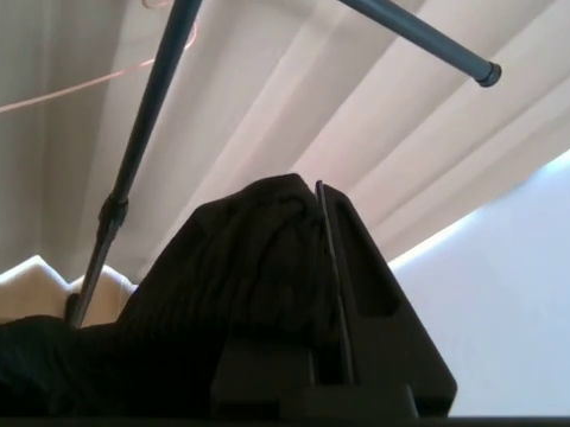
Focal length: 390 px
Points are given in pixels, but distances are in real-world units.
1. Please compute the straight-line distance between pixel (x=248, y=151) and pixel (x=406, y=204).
48.6 cm
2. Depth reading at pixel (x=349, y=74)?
67.0 cm
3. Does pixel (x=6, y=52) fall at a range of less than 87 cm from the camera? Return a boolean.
true
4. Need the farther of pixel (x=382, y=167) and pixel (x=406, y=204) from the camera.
pixel (x=406, y=204)
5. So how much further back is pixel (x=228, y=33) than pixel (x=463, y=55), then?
22.1 cm
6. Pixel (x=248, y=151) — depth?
81.7 cm
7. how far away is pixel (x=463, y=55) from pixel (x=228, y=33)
36.2 cm
